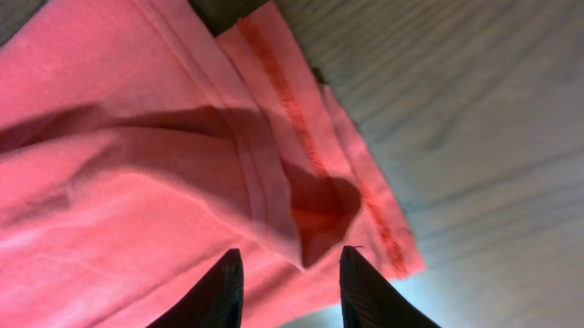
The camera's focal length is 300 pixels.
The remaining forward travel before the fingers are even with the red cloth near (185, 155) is 6.7 cm.
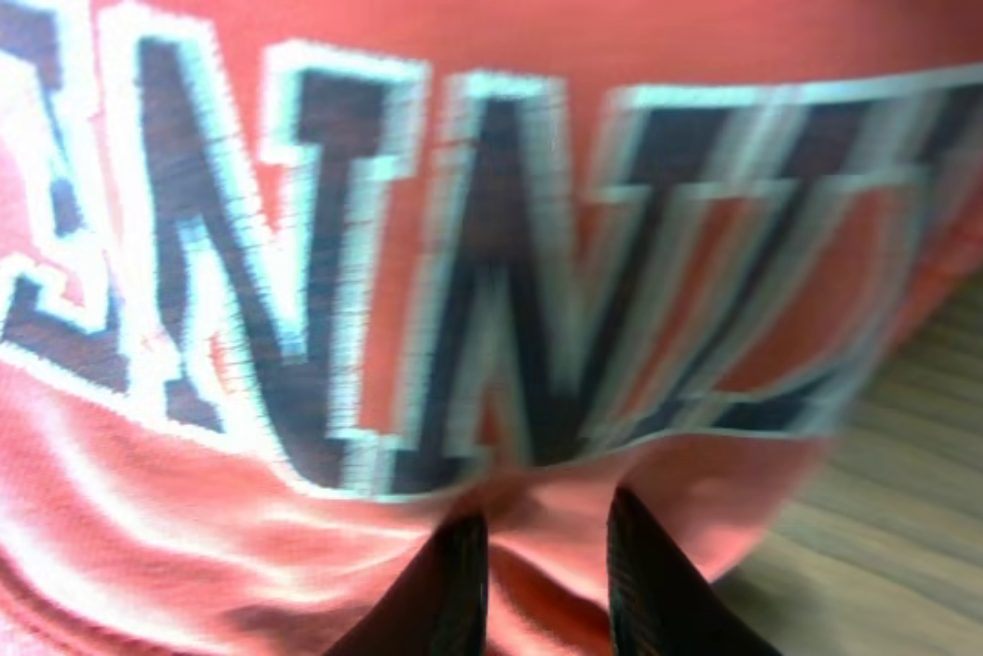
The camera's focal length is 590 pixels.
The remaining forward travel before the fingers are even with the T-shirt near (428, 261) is 1.8 cm.
